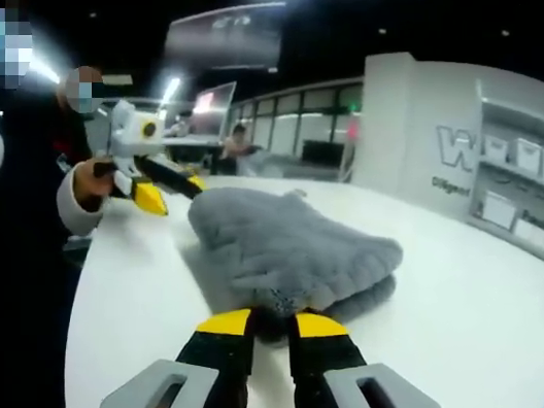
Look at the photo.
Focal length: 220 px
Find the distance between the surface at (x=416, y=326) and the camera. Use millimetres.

148 millimetres.

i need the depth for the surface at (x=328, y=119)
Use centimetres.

384.3 centimetres.

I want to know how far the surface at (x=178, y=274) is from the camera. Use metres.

0.193 metres.

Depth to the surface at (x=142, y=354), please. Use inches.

3.7 inches.

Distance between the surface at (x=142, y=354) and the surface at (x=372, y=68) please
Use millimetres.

3352 millimetres.

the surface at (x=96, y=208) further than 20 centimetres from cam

Yes.

